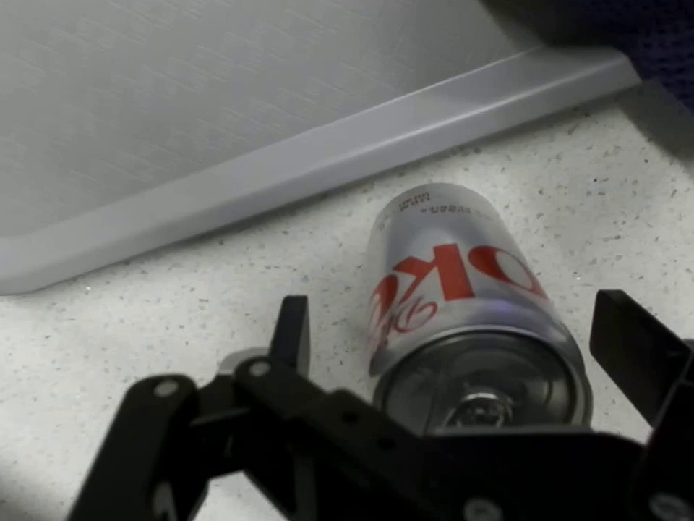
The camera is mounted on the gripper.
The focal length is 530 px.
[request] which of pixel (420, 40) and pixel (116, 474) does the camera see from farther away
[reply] pixel (420, 40)
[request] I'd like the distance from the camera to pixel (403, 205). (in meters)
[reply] 0.193
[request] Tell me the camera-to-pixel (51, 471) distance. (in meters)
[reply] 0.297
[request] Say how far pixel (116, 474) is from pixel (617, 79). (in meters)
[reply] 0.180
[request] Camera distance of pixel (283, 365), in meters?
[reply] 0.113
